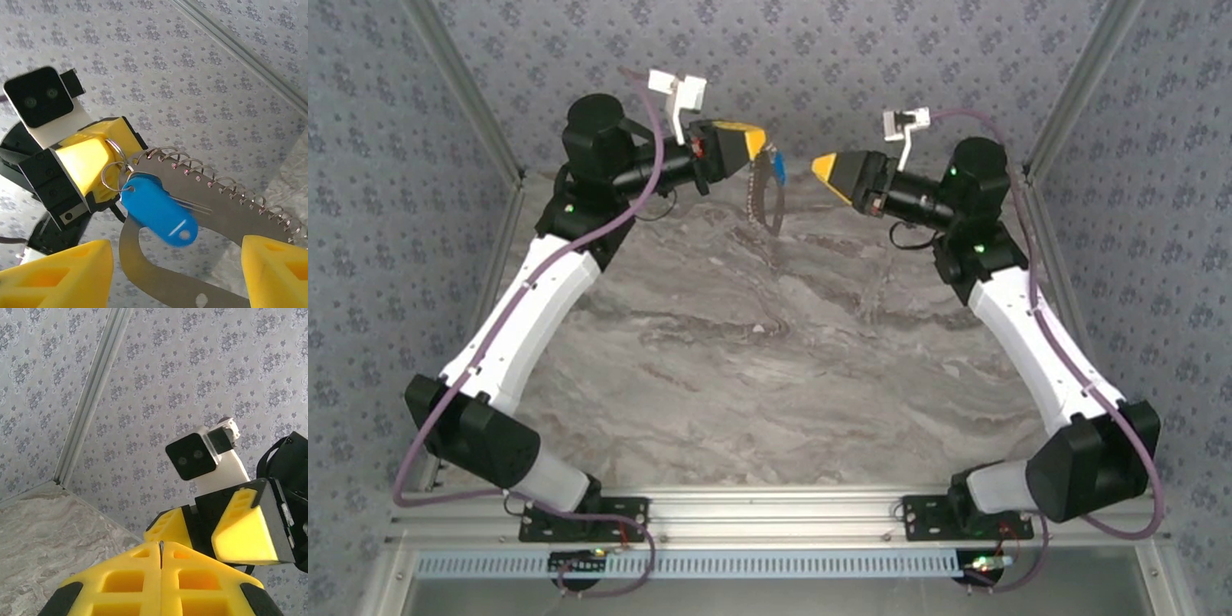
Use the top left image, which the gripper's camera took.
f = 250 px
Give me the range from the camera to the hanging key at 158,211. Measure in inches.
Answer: 5.4
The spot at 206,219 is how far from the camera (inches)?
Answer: 5.9
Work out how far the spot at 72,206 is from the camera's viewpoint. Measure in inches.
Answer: 8.5
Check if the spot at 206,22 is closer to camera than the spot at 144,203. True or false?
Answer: False
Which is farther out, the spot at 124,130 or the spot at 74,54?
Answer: spot at 74,54
